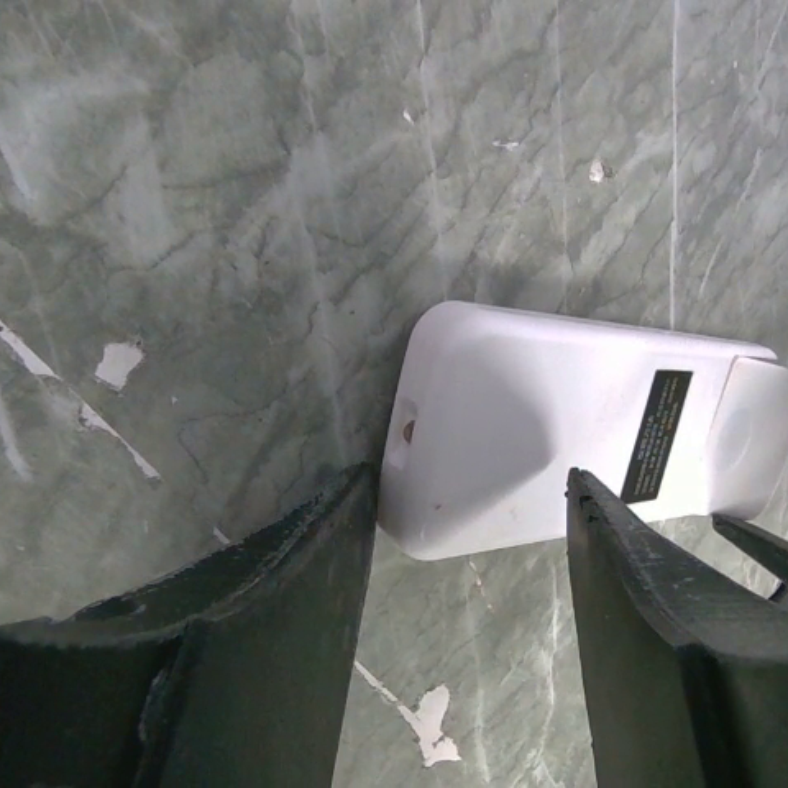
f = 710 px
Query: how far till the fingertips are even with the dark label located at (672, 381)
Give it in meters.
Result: 0.036 meters
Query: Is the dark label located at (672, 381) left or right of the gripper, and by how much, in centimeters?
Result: 5.0 centimeters to the right
